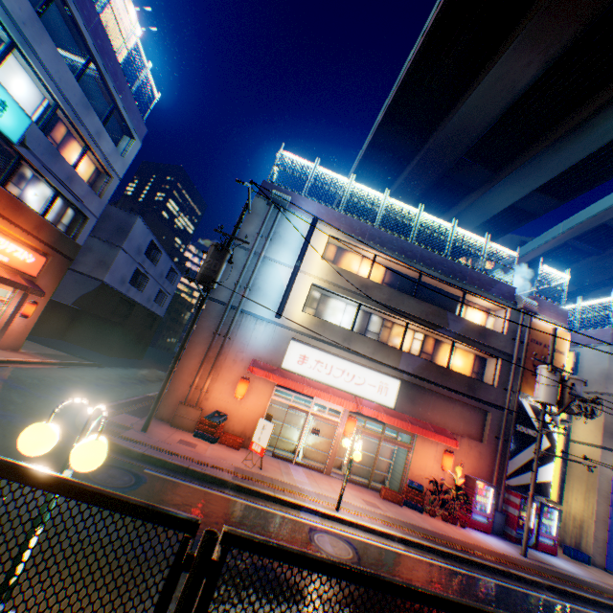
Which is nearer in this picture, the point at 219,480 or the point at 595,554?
the point at 219,480

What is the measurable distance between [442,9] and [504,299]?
17.1 metres

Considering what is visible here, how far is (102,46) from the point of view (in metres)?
14.8

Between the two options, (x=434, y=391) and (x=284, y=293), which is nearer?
(x=284, y=293)

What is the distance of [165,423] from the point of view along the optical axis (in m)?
12.9

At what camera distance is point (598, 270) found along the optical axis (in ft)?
97.0

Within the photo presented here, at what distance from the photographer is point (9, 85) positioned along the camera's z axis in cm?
1208

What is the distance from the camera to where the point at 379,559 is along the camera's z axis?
8086 millimetres

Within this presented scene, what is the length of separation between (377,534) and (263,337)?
8.78 metres

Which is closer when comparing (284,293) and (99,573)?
(99,573)

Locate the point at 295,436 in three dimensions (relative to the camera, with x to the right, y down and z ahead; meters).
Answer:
(-0.57, 6.74, 15.91)

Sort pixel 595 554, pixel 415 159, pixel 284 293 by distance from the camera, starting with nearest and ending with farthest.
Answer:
pixel 284 293 < pixel 595 554 < pixel 415 159

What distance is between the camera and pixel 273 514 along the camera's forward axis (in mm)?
8477

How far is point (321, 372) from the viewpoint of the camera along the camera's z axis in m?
15.2

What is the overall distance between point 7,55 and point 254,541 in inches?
694

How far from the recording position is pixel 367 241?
16.8m

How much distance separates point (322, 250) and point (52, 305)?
24.2m

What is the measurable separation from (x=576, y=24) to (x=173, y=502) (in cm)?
2623

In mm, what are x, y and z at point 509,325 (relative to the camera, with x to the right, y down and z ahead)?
(11484, 1059, 17375)

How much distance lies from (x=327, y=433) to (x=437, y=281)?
10.4m

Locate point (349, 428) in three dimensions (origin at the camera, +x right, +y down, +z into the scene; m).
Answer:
(1.93, 5.54, 13.91)

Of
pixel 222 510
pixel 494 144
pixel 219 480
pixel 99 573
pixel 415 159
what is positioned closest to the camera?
pixel 99 573

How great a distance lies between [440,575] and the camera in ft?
27.8
